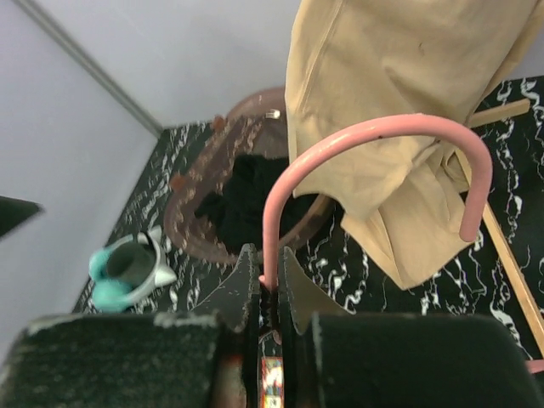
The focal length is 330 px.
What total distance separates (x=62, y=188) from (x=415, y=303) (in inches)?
33.59

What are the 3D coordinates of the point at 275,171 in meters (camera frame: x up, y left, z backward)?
(0.062, -0.001, -0.571)

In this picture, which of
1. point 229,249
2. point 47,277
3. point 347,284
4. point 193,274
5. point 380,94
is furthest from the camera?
point 47,277

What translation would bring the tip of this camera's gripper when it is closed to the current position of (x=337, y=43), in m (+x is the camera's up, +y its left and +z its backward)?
(0.183, -0.064, -0.181)

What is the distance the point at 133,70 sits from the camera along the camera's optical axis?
892 mm

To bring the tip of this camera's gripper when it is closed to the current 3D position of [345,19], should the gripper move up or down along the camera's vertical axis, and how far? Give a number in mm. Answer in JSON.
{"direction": "up", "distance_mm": 201}

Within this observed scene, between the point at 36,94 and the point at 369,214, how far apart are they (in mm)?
820

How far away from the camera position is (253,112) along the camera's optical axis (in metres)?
0.823

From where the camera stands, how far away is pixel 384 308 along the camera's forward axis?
53.4cm

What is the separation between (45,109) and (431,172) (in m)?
0.874

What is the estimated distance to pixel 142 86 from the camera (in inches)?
37.05

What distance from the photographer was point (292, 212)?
2.008 ft

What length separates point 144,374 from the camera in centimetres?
3.1

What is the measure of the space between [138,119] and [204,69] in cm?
33.5

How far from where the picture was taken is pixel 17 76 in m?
0.753

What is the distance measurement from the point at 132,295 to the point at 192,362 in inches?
30.42

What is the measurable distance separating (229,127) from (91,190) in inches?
17.23

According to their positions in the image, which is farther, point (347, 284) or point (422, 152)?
point (347, 284)

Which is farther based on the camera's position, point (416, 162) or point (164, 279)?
point (164, 279)

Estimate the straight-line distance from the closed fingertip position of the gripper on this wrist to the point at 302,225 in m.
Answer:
0.407

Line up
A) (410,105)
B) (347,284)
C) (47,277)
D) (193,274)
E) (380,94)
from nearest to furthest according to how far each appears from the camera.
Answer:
(380,94) → (410,105) → (347,284) → (193,274) → (47,277)

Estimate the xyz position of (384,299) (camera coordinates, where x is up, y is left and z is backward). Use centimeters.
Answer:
(-15.0, -17.8, -54.2)

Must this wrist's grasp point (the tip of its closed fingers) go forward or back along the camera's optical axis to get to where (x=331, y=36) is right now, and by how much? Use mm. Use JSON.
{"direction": "forward", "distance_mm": 174}

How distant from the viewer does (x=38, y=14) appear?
77.1 cm

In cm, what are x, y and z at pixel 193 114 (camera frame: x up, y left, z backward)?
(28.1, 24.7, -99.9)

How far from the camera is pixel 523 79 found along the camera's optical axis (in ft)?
2.087
